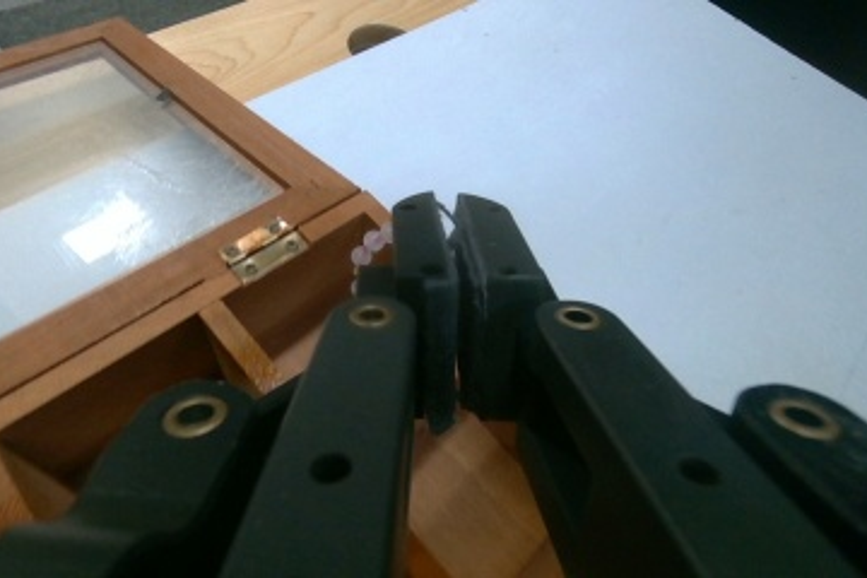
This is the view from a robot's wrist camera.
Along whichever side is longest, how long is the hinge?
24 millimetres
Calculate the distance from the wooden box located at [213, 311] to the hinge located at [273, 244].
30 millimetres
